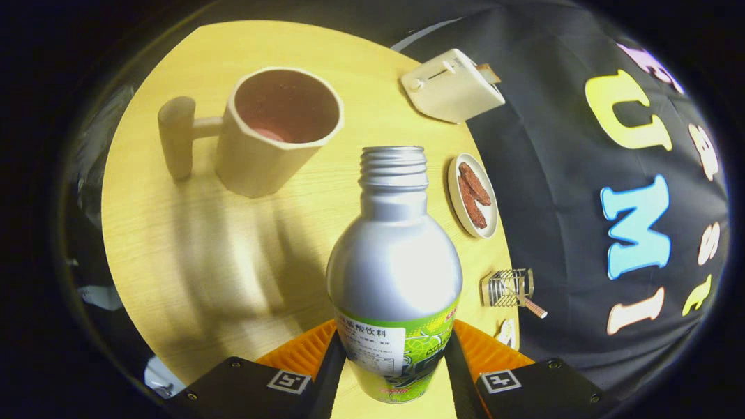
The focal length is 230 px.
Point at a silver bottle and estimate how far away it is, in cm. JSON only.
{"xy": [393, 265], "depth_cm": 8.2}
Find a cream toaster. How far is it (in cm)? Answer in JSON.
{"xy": [451, 84], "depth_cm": 34.6}
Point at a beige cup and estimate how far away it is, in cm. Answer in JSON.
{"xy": [277, 130], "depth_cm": 18.9}
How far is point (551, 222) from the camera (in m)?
0.609
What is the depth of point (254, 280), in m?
0.175
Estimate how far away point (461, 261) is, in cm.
41.2
